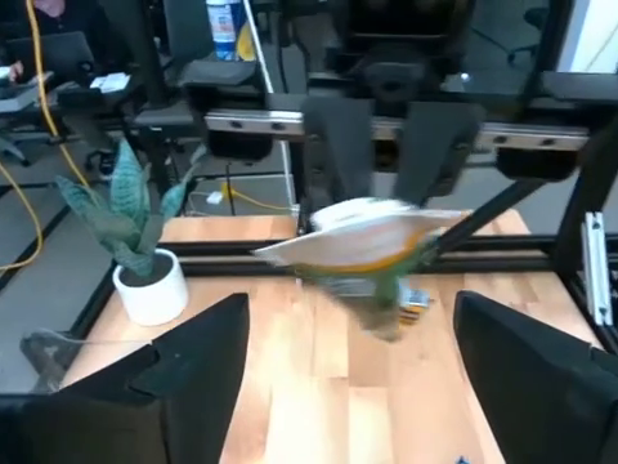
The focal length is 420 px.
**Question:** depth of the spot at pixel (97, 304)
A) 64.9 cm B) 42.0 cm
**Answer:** A

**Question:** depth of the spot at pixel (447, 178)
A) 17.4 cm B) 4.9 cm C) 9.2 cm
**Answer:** A

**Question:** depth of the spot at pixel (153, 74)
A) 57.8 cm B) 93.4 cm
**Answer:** B

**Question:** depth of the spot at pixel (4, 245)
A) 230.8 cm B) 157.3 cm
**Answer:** A

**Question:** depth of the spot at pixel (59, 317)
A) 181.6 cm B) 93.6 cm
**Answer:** A

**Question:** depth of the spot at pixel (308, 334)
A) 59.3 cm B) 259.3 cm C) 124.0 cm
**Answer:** A

